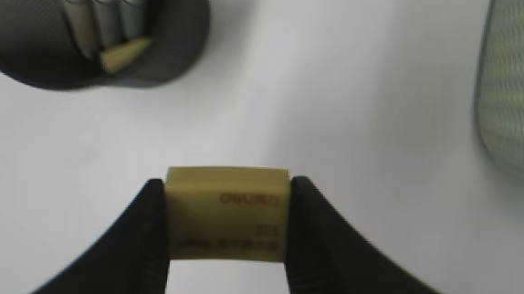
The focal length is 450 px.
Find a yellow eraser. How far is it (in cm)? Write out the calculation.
Pixel: (226, 213)
Edges: (167, 212), (287, 215)
Size in the image = √((287 − 167)² + (215 − 212)²) = 120 px
Actual size ≈ 2.9 cm
Depth = focal length × actual size / size in the image = 450 × 2.9 / 120 = 10.9 cm
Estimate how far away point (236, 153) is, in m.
0.243
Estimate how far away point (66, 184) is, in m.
0.251
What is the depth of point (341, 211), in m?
0.243
